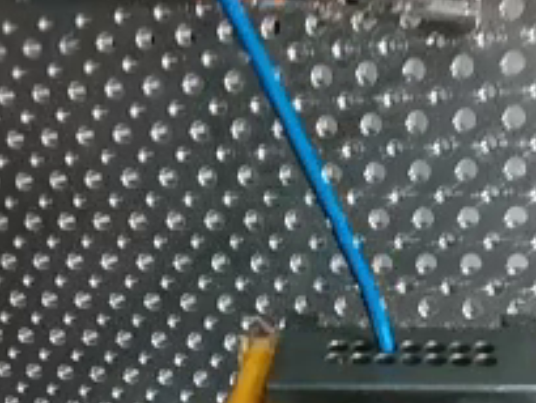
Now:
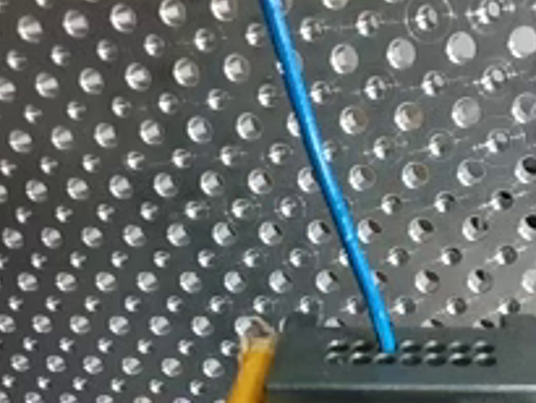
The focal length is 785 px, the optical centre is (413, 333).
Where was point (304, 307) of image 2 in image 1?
out of view
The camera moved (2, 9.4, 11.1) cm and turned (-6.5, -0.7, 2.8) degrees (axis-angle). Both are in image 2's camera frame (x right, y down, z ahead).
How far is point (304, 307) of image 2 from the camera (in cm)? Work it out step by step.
Match in image 1: out of view, so can't triangulate
Depth ≈ 31.0 cm
